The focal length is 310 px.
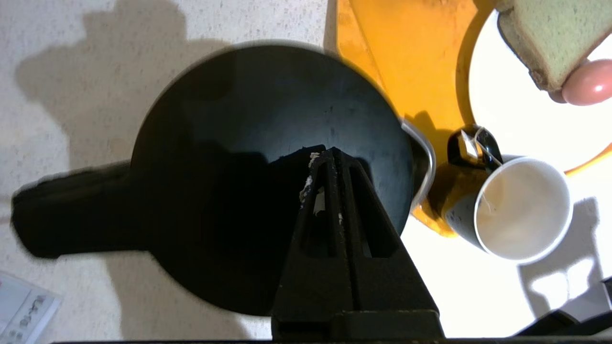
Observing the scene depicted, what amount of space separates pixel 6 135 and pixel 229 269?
0.932 ft

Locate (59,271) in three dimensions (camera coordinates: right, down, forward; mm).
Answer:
(-245, 96, 305)

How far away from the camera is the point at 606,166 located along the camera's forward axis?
0.39 meters

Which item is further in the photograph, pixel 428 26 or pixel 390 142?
pixel 428 26

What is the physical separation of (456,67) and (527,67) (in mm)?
80

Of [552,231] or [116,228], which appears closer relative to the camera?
[116,228]

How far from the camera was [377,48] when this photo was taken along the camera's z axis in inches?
12.17

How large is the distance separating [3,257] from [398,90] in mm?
417

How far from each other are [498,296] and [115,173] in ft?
1.45

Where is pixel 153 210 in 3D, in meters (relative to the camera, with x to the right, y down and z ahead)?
(-0.057, 0.013, 0.114)

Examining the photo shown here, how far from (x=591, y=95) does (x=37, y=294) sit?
0.58 meters

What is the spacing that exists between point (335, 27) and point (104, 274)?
339mm

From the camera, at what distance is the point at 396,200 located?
0.13 meters

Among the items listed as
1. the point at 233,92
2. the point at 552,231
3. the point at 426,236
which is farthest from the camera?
the point at 426,236

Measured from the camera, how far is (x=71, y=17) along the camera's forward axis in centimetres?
26.4

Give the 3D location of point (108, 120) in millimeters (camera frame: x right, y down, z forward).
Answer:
(-181, -51, 282)

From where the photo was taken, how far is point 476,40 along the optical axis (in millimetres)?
316

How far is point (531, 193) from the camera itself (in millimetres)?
277

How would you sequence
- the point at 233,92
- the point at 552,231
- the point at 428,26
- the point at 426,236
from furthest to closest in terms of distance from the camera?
the point at 426,236
the point at 428,26
the point at 552,231
the point at 233,92

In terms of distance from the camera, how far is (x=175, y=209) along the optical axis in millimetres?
115

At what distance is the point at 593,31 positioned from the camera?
310 millimetres

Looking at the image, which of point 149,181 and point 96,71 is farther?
point 96,71

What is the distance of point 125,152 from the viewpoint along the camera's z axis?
289 millimetres
